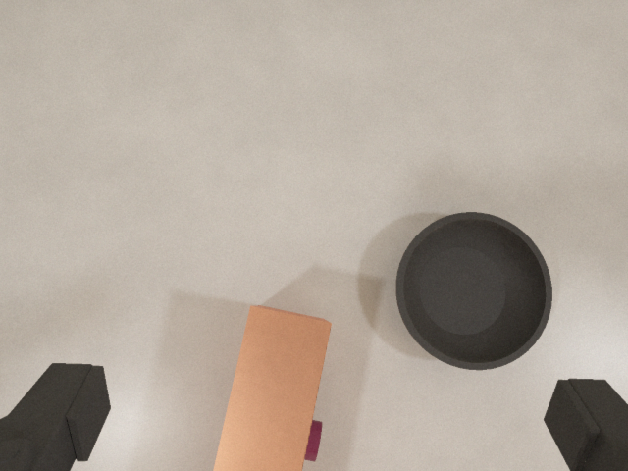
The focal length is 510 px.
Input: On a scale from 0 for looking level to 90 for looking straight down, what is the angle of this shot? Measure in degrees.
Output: 82
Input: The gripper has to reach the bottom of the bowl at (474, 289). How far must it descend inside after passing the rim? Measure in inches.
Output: 1
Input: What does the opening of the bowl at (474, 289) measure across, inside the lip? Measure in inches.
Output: 4
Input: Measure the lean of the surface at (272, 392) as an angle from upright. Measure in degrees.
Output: 90
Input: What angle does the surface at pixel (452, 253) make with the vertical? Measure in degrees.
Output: 89
